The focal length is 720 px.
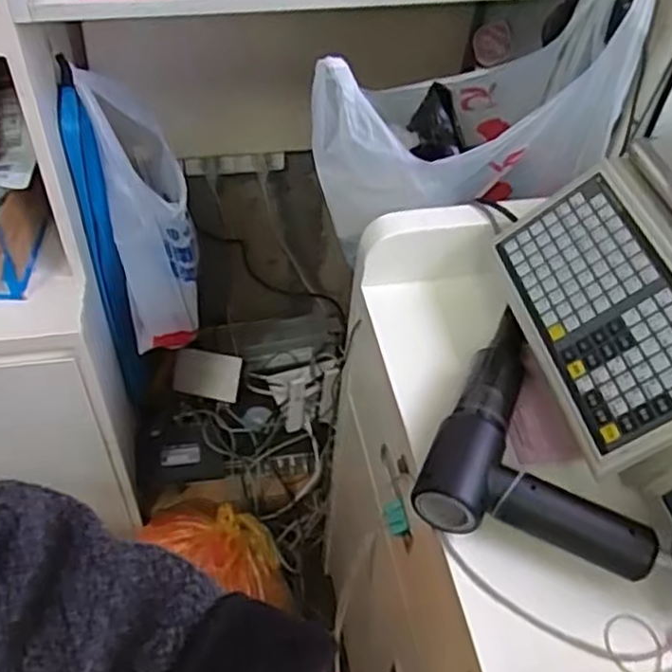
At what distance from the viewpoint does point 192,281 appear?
1059mm

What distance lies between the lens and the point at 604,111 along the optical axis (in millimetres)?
724

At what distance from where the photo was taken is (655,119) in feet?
2.405

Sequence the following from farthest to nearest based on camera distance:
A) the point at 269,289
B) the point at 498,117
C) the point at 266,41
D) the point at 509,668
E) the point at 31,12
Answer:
1. the point at 269,289
2. the point at 266,41
3. the point at 498,117
4. the point at 31,12
5. the point at 509,668

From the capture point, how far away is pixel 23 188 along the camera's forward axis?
83.0cm

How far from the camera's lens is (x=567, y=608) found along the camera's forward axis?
1.892 ft

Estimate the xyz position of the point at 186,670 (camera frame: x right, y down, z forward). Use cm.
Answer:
(-6.3, 13.9, 30.3)

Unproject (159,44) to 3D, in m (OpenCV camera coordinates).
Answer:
(-0.232, -0.384, 0.922)

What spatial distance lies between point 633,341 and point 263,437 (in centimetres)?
82.6

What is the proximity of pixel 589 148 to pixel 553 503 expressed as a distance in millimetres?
381

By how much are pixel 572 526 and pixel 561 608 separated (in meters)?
0.063

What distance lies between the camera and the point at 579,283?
643mm

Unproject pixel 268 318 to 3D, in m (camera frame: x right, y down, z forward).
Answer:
(-0.138, -0.035, 1.467)

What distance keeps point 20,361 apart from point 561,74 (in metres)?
0.737

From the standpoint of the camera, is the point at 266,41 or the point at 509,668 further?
the point at 266,41

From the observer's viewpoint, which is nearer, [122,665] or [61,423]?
[122,665]

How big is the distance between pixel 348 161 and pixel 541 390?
0.300 metres

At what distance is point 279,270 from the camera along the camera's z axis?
4.763 ft

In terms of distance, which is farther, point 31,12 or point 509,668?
point 31,12

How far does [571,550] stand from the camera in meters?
0.592

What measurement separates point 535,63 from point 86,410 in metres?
0.731

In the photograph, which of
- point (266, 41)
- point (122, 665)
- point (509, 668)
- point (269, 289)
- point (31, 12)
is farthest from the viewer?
point (269, 289)

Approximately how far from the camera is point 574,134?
0.740 metres
